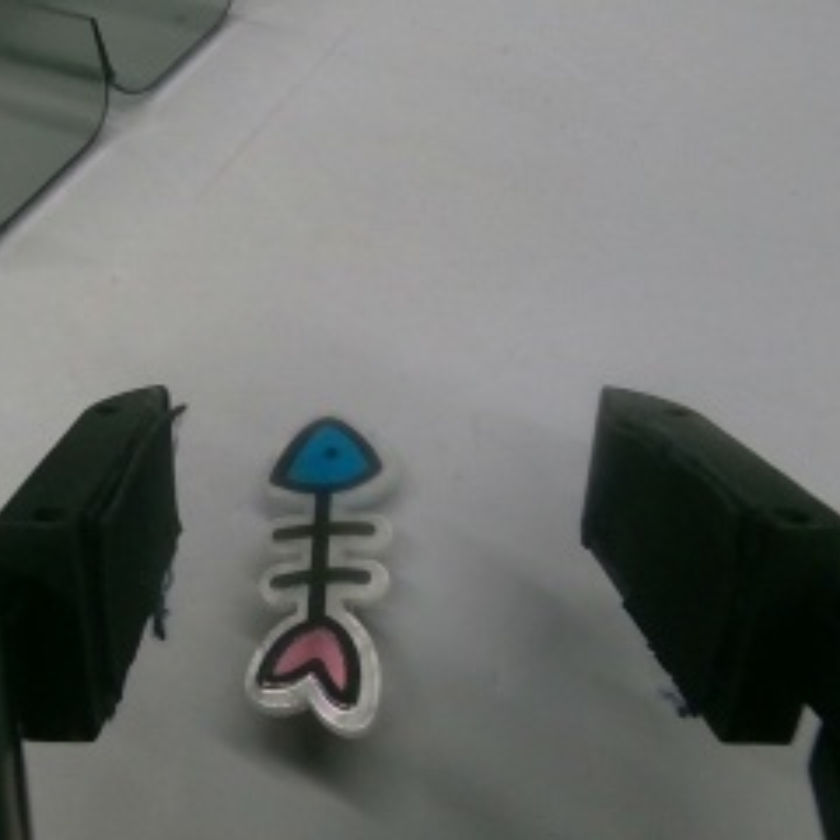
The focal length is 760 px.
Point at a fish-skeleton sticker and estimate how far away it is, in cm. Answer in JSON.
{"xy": [313, 666], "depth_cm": 9.8}
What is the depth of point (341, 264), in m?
0.156
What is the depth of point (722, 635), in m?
0.069
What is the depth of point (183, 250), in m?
0.162
